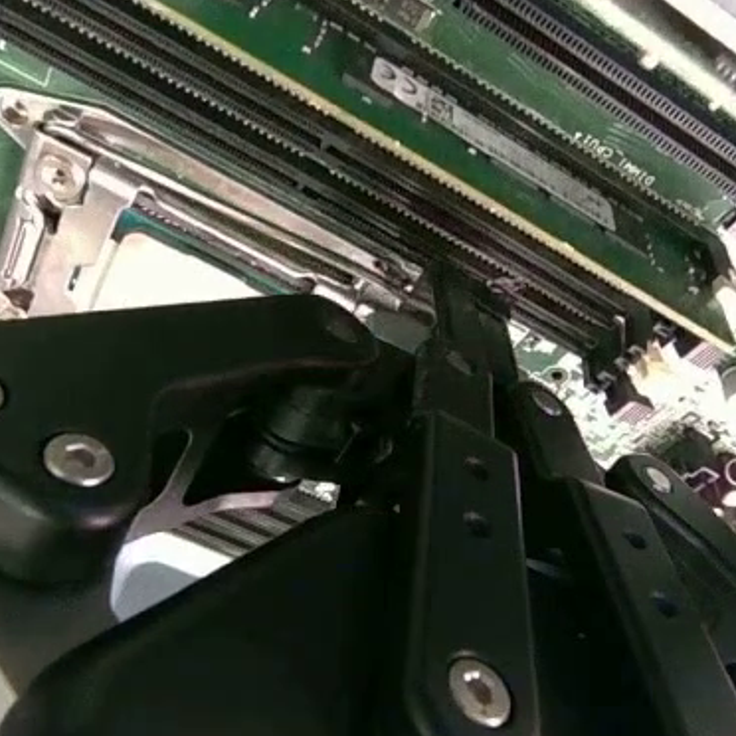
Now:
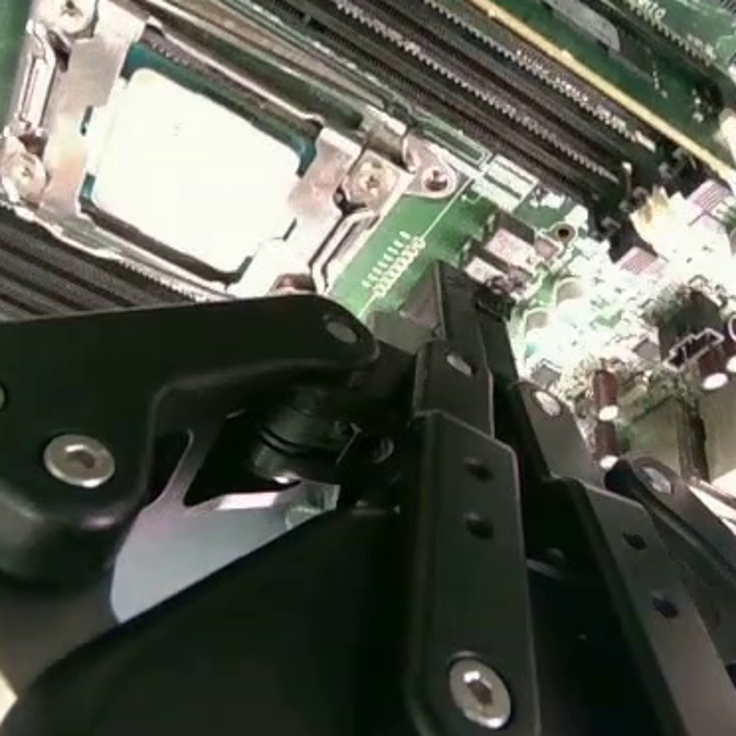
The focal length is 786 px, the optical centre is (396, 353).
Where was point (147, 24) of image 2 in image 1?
[139, 191]
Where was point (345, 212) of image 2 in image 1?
hidden
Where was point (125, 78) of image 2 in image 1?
[116, 240]
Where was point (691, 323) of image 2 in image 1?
[684, 457]
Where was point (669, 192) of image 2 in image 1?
[663, 343]
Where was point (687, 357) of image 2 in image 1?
hidden
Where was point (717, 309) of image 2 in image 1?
[709, 443]
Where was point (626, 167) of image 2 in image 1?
[619, 319]
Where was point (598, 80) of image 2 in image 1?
[598, 268]
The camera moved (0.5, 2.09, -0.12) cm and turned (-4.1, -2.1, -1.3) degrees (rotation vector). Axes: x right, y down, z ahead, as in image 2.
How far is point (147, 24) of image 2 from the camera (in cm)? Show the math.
Match in image 1: (139, 191)
Lens distortion: small
With the camera's turn undone = (139, 191) rotated by (4.1, 2.1, 1.3) degrees = (171, 128)
Disparity in y = 128 − 24 = 104 px
Pixels from centre = 128 − 353 = -225 px
Depth = (focal length × move down − pixels from centre × move ahead) / disparity = (786 × 2.09 − (-225) × (-0.12)) / 104 = (1642.74 − 27) / 104 = 1615.74 / 104 = 15.5 cm
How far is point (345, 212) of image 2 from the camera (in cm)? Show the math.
Match in image 1: hidden, so can't triangulate
Depth ≈ 17.9 cm
